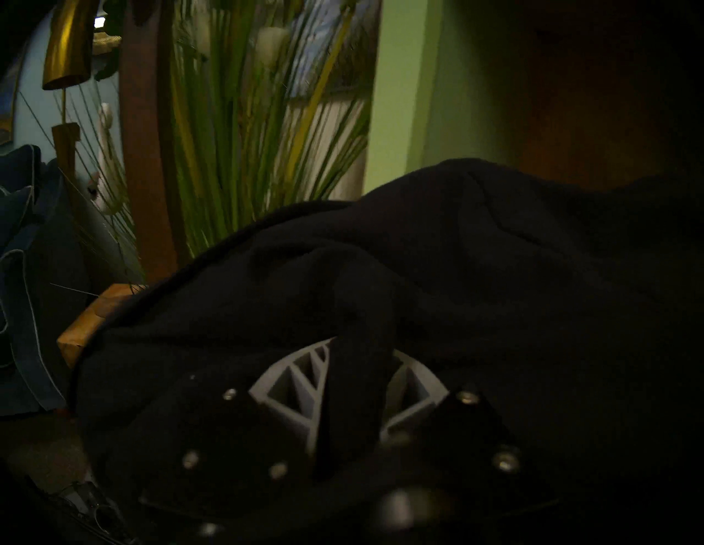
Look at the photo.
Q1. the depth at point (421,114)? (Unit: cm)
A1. 19.7 cm

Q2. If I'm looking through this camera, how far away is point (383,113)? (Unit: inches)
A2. 8.6 in

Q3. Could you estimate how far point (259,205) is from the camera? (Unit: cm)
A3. 63.6 cm

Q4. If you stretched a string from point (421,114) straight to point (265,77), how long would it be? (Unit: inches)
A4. 19.8 in

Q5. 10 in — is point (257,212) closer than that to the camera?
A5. no

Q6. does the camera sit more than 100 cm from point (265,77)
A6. no

